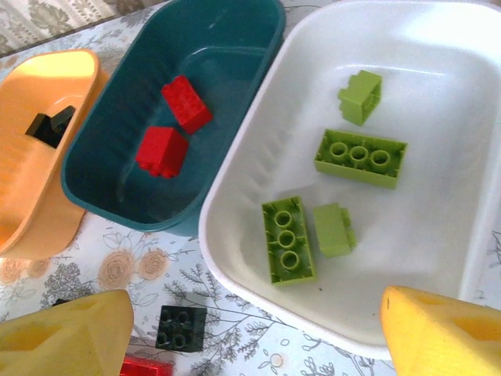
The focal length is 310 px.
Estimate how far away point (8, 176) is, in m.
0.383
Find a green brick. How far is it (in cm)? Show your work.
Position in the image: (290, 254)
Endpoints: (278, 200), (294, 282)
Span in the image = √((294 - 278)² + (282 - 200)²) = 84 px
Physical span ≈ 6.3 cm
Depth = focal length × physical span / span in the image = 310 × 6.3 / 84 = 23.2 cm
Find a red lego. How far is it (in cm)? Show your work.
Position in the image: (192, 113)
Endpoints: (173, 113), (197, 96)
Span in the image = √((197 - 173)² + (113 - 96)²) = 29 px
Physical span ≈ 3.1 cm
Depth = focal length × physical span / span in the image = 310 × 3.1 / 29 = 33.1 cm
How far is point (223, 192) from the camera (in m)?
0.222
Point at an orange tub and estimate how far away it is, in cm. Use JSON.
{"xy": [39, 219], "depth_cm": 27.8}
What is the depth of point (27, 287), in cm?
32.3
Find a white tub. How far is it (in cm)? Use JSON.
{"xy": [421, 231], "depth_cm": 22.1}
